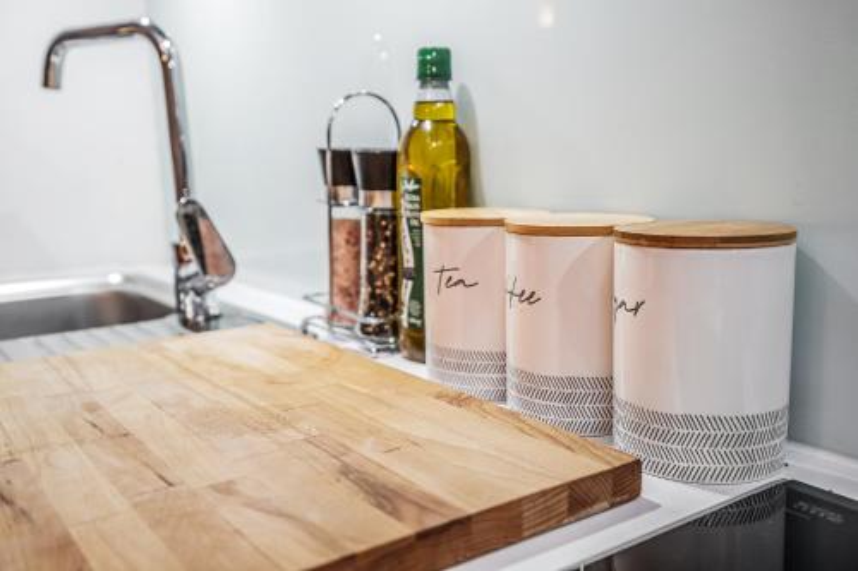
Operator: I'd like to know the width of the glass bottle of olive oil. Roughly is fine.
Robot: ~6 centimeters
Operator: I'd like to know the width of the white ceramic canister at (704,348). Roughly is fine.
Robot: ~11 centimeters
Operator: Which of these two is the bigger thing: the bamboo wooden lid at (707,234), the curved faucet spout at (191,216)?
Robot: the curved faucet spout
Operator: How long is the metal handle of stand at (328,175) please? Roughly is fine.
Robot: ~22 centimeters
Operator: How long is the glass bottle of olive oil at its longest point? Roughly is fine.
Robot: ~25 centimeters
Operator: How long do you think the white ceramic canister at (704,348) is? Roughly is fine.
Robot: ~16 centimeters
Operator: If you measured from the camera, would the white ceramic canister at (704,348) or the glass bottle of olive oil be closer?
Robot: the white ceramic canister
